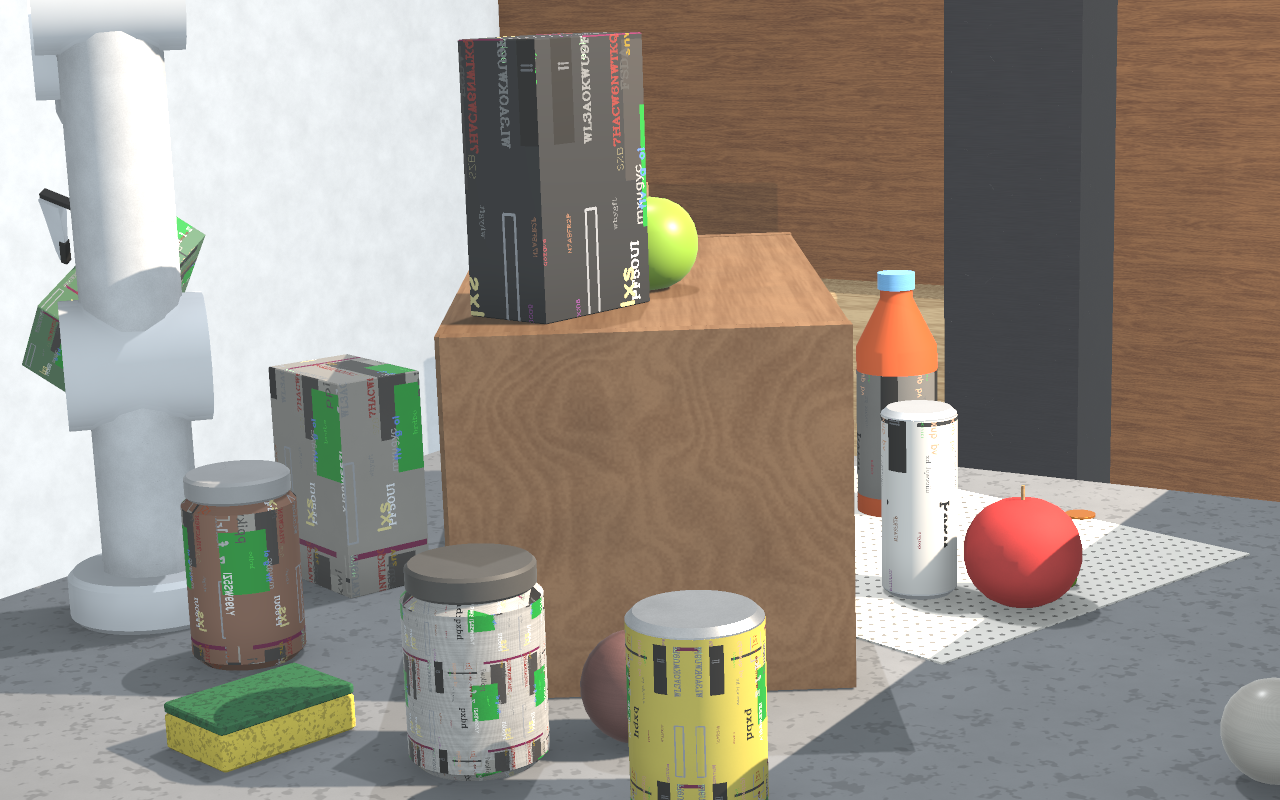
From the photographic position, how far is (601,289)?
1275 mm

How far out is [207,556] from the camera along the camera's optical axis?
1.303 m

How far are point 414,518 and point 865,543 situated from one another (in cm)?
34.9

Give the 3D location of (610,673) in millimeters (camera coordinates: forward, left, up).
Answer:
(1144, 17, -155)

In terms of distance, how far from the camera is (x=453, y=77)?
188.50 inches

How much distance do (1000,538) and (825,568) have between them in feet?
0.603

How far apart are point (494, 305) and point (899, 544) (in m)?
0.349

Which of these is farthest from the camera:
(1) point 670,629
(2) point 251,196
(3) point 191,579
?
(2) point 251,196

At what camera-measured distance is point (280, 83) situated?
14.347 feet

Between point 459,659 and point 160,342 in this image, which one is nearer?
point 459,659

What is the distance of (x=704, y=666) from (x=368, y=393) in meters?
0.502

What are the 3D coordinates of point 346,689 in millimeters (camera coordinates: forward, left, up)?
(1201, 175, -172)

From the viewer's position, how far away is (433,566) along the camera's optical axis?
1.126 meters

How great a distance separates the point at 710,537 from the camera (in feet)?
4.032

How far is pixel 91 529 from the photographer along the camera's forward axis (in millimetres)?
4104

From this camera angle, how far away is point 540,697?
3.726 feet

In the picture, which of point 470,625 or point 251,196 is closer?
point 470,625

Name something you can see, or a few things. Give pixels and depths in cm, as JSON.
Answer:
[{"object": "sponge", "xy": [259, 716], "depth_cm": 115.9}]
